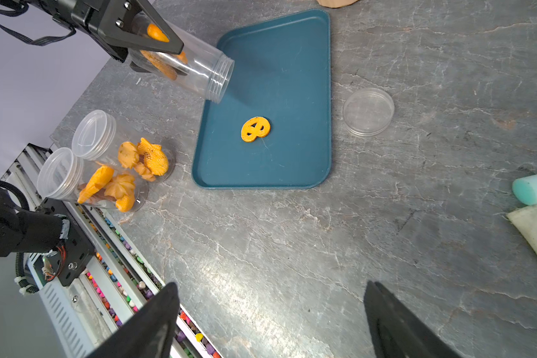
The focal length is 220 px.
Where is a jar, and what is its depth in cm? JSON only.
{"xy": [65, 173], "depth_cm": 27.4}
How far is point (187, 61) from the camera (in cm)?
26.8
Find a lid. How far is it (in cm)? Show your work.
Location: (368, 109)
Opposite edges: (358, 90), (379, 132)
Apparent span = √((379 - 358)² + (132 - 90)²) = 47 px
Actual span ≈ 6.7 cm
Distance from the camera = focal length · actual span / apparent span = 220 · 6.7 / 47 = 31.4 cm
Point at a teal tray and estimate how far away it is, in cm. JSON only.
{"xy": [279, 88], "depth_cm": 36.2}
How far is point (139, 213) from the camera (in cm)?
37.2
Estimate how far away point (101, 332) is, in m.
0.321
